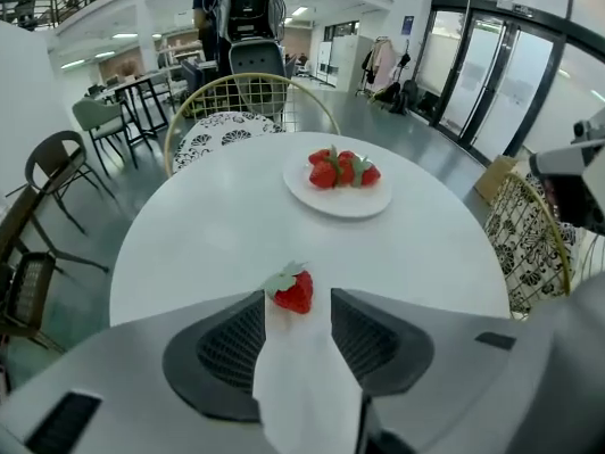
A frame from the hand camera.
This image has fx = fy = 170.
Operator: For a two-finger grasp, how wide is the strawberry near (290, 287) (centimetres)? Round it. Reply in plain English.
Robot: Probably around 3 centimetres.
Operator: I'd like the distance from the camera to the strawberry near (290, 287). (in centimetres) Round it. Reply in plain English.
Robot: It's about 11 centimetres away.
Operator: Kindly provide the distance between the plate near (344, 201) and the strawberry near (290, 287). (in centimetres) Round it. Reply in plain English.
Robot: I'd say 13 centimetres.
